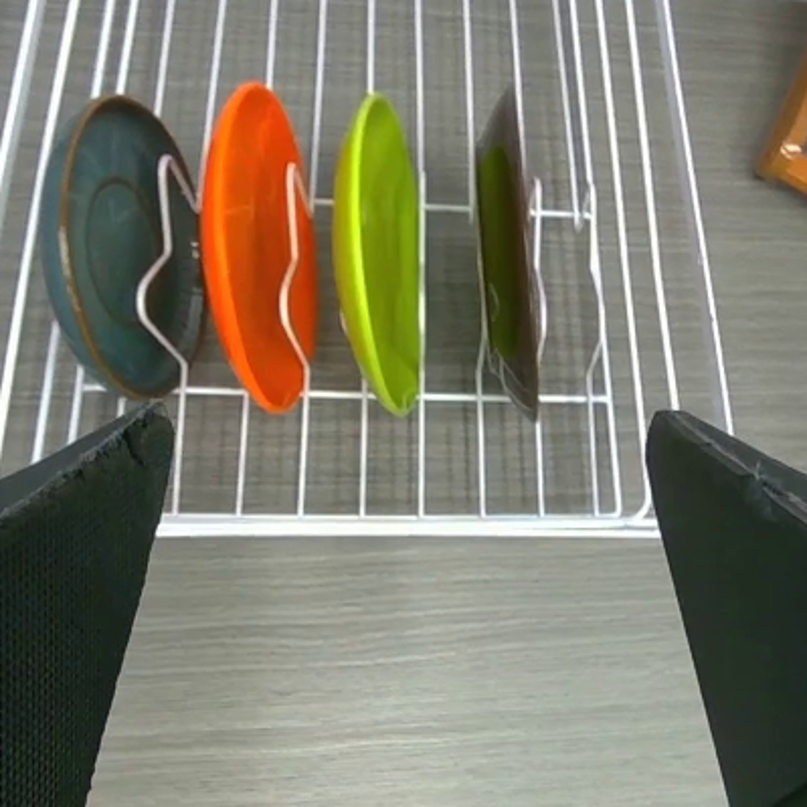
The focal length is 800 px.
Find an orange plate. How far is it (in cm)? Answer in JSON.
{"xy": [251, 185], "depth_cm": 35.1}
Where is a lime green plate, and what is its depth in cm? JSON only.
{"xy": [377, 195], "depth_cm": 34.1}
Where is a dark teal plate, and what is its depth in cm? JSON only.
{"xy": [102, 219], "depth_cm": 33.8}
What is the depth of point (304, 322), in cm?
40.2
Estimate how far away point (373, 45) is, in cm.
49.9
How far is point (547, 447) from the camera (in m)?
0.434
